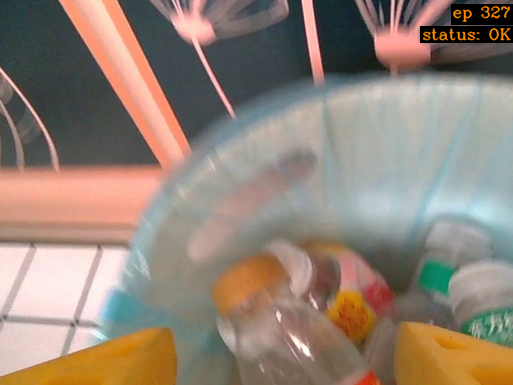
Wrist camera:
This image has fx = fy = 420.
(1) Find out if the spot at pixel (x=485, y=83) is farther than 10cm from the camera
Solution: yes
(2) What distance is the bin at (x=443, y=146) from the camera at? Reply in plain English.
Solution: I'd say 22.3cm.
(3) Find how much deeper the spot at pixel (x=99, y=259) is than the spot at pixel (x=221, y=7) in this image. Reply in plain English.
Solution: Something like 25.4cm.
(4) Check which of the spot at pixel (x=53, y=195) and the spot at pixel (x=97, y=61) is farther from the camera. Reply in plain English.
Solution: The farther one is the spot at pixel (x=53, y=195).
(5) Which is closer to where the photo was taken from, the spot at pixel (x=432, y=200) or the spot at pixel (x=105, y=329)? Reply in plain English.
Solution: That's the spot at pixel (x=105, y=329).
